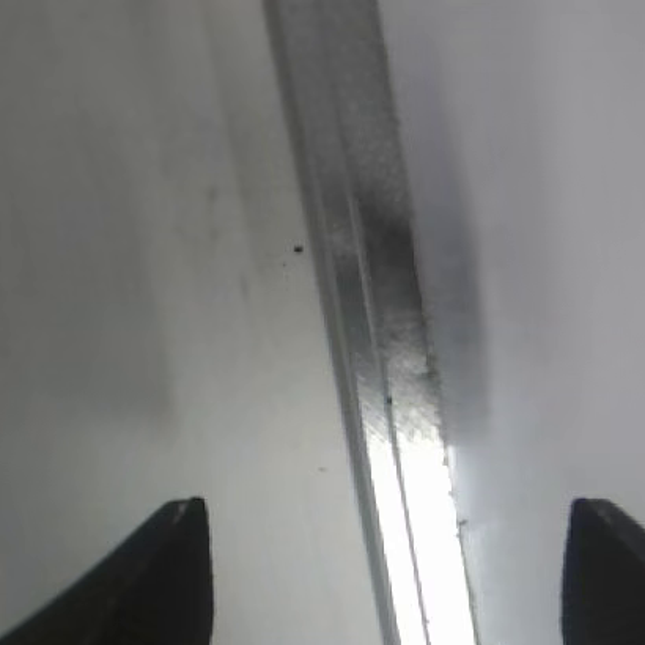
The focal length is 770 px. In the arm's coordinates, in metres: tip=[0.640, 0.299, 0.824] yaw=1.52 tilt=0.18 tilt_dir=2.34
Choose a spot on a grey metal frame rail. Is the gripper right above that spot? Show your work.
Grey metal frame rail: pixel (367, 362)
Spot straight below the gripper: (341, 441)
Error right in the picture ≈ 0.006 m
Error up in the picture ≈ 0.017 m
Picture right, in the arm's axes = (cos(yaw), sin(yaw)) = (cos(1.52), sin(1.52)) = (0.051, 0.999)
Picture up, in the arm's axes = (-sin(yaw), cos(yaw)) = (-0.999, 0.051)
Move = error right · picture right + error up · picture up = 0.006 · (0.051, 0.999) + 0.017 · (-0.999, 0.051) = (-0.017, 0.007) m
Target = tip + move = (0.640, 0.299) + (-0.017, 0.007) = (0.623, 0.306) m
Distance to move = √((-0.017)² + 0.007²) = 0.018 m
Lined up (within 0.02 m)? 0.018 < 0.02, so yes
